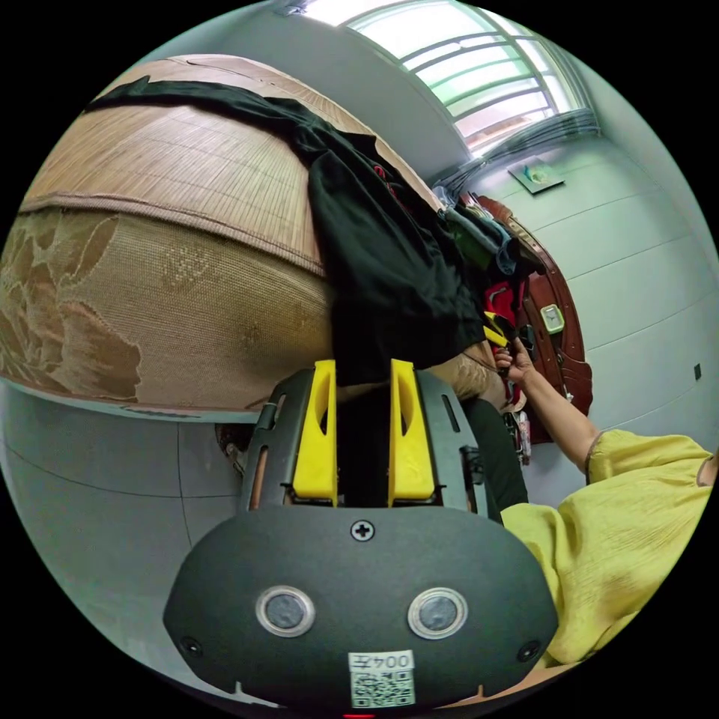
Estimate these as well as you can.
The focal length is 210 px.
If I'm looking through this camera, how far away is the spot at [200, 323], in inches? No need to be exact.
5 inches
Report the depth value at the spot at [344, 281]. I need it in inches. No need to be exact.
8 inches
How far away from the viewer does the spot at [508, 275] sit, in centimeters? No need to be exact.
106 centimeters
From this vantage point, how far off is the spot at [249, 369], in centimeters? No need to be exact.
19 centimeters
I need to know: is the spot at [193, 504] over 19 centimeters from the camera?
yes
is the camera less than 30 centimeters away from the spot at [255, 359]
yes
